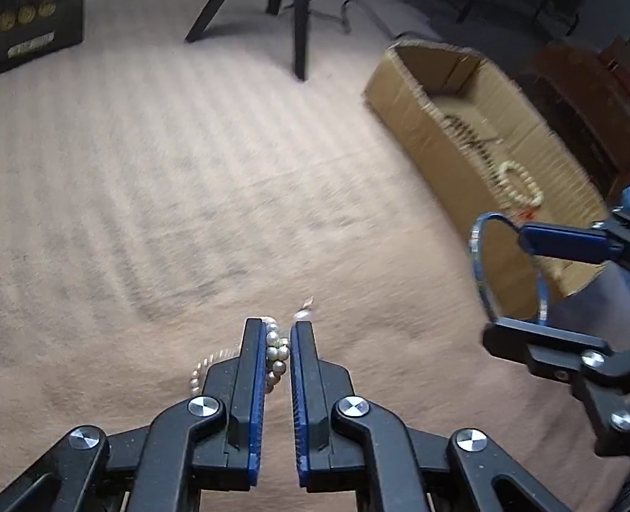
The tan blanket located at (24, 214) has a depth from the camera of 0.193 m.
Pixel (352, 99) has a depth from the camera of 0.350 m.
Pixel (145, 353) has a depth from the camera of 0.187 m.
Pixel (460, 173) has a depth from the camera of 0.272 m.
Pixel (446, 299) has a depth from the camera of 0.270 m.
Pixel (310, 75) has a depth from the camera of 0.351 m.
